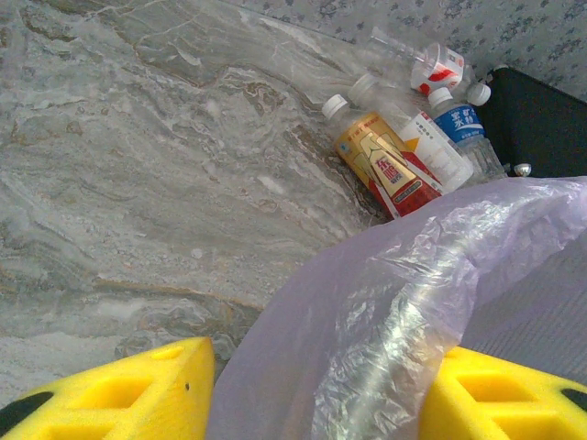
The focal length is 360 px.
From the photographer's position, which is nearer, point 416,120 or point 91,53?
point 91,53

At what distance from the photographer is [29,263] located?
292mm

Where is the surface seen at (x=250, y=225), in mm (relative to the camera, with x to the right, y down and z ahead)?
(-50, 6, 380)

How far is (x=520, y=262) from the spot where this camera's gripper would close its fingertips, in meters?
0.080

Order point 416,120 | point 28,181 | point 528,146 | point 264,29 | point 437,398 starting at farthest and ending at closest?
point 528,146, point 264,29, point 416,120, point 28,181, point 437,398

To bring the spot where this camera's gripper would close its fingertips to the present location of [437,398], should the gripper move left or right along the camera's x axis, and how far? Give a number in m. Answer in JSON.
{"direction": "right", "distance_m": 0.024}

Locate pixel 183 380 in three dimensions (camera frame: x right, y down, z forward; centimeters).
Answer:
(-2.3, 3.2, 7.2)

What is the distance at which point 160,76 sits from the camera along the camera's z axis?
0.398 m

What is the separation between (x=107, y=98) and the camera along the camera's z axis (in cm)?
36.5

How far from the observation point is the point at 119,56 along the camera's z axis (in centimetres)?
38.7

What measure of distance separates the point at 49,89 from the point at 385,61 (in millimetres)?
452

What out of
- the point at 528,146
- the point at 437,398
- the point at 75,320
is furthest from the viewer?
the point at 528,146

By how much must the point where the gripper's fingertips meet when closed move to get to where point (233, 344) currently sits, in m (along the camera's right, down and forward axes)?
(-0.061, 0.080, 0.241)

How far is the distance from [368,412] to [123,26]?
1.537 ft

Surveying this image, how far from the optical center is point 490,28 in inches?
21.86

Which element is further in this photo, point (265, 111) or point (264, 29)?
point (264, 29)

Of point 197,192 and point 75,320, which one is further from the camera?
point 197,192

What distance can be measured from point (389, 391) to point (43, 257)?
32.2 cm

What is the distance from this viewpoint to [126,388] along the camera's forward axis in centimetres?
7.0

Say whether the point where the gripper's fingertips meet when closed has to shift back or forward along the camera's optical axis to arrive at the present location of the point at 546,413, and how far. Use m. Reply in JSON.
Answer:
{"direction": "back", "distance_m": 0.037}

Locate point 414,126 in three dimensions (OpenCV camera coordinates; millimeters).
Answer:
(142, -116, 438)

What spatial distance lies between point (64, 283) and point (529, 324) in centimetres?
32.6

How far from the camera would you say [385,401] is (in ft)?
0.236

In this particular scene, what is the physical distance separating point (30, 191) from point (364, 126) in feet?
1.091

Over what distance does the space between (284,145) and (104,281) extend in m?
0.242

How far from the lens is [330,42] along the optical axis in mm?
527

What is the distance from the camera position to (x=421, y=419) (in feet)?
0.240
